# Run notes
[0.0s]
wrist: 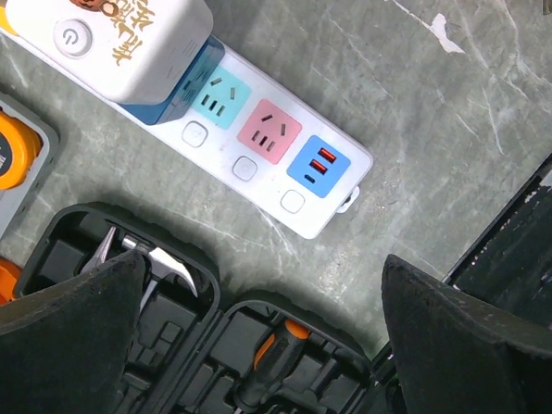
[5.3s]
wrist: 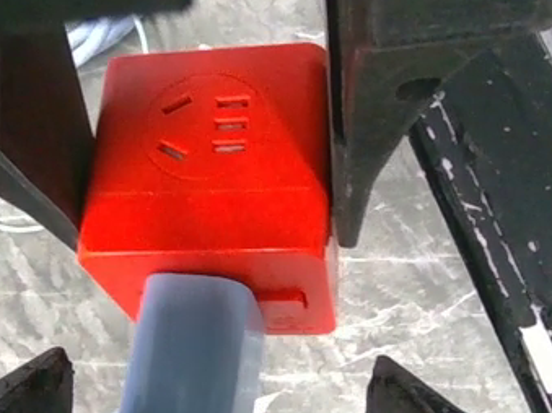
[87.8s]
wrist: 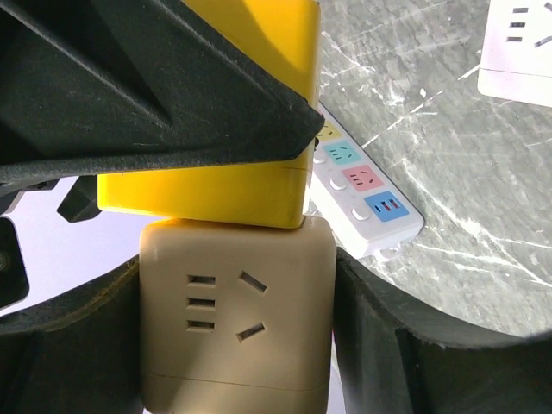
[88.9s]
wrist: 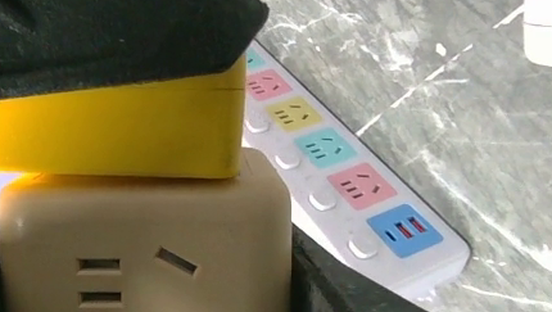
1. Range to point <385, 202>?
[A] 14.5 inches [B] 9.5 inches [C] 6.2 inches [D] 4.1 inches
[A] 14.5 inches
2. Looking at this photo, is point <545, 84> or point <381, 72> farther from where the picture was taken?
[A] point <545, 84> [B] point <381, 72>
[B] point <381, 72>
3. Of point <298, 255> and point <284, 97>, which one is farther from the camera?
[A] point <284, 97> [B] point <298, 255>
[A] point <284, 97>
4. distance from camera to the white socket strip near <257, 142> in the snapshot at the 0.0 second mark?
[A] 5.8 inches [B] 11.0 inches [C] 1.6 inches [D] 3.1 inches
[B] 11.0 inches
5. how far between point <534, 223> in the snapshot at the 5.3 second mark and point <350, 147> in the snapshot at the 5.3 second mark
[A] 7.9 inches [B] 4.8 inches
[A] 7.9 inches
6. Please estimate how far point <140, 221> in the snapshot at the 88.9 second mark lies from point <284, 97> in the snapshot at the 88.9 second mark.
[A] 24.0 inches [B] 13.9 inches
[B] 13.9 inches
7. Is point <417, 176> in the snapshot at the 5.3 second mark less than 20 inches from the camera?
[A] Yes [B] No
[A] Yes
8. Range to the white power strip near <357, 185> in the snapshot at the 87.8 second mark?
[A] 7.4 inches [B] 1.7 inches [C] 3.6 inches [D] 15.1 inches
[D] 15.1 inches
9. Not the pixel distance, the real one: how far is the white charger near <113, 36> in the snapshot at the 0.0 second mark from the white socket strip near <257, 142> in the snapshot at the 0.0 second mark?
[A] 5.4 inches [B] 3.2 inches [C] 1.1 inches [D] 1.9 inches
[A] 5.4 inches
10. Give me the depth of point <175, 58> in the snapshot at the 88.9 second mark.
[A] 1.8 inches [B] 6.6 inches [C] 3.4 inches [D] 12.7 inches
[C] 3.4 inches
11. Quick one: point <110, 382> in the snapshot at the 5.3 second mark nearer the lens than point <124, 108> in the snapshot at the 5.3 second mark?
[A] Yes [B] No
[B] No
